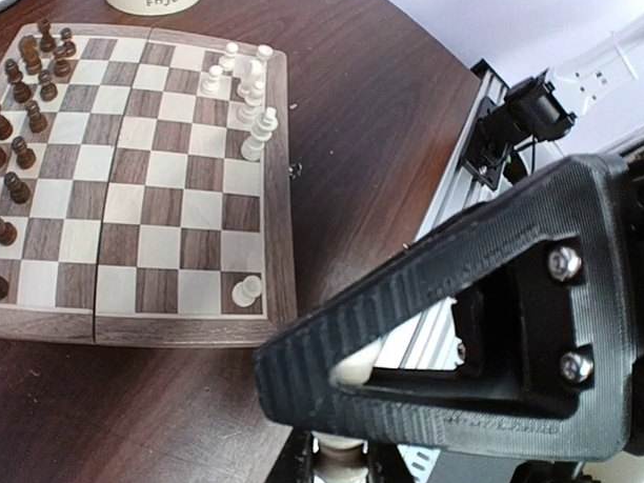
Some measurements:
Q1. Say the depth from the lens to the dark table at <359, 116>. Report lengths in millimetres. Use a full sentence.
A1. Measured from the camera, the dark table at <359, 116> is 385mm away.

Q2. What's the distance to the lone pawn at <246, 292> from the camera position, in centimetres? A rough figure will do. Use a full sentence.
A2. In camera coordinates, the lone pawn at <246, 292> has a depth of 24cm.

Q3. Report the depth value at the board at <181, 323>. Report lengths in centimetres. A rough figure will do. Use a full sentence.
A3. The distance between the lens and the board at <181, 323> is 22cm.

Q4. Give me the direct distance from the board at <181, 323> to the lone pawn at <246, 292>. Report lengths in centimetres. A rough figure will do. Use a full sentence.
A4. The segment joining the board at <181, 323> and the lone pawn at <246, 292> has a length of 5cm.

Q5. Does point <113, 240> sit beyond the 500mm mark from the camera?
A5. No

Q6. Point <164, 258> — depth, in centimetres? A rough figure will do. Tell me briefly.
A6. The z-distance from the camera to point <164, 258> is 23cm.

